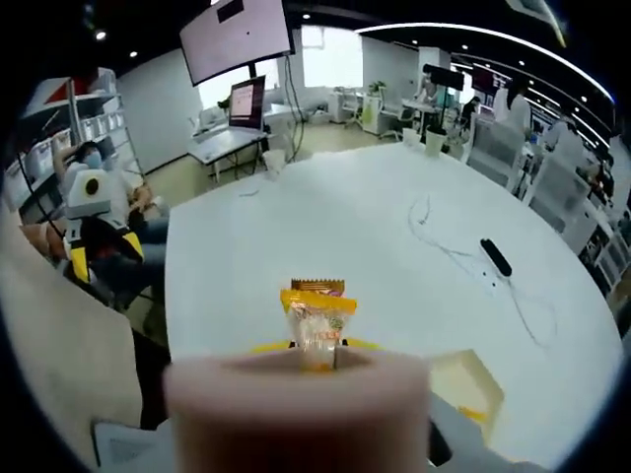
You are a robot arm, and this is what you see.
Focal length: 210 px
| the spot at pixel 349,270/the container at 464,384 farther from lens | the spot at pixel 349,270 |
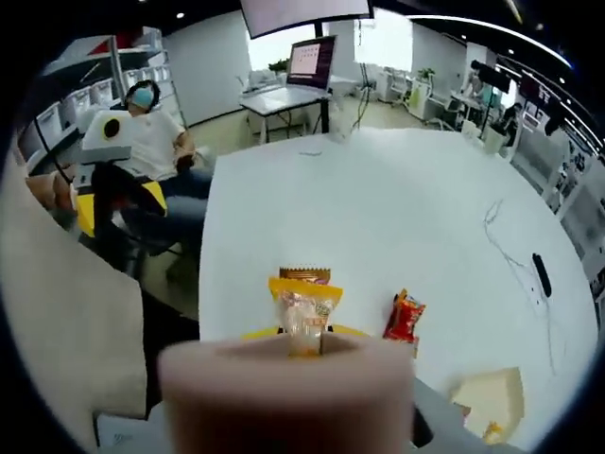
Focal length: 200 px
| the red packet at 405,319/the spot at pixel 293,143 farther from lens | the spot at pixel 293,143 |
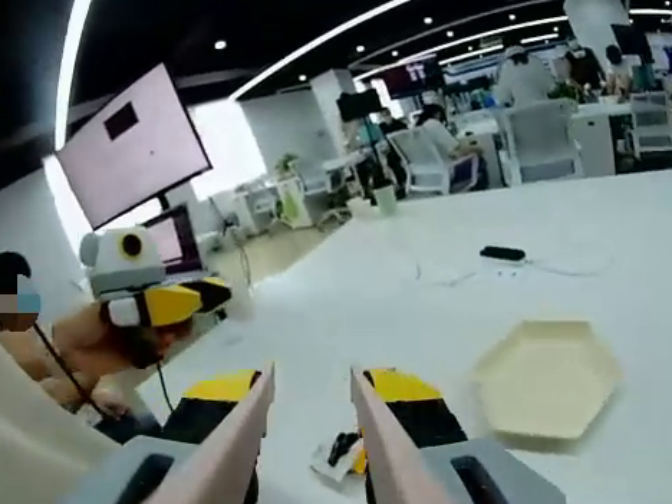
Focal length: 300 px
| the spot at pixel 269,118/the spot at pixel 56,267 farther from lens | the spot at pixel 269,118 |
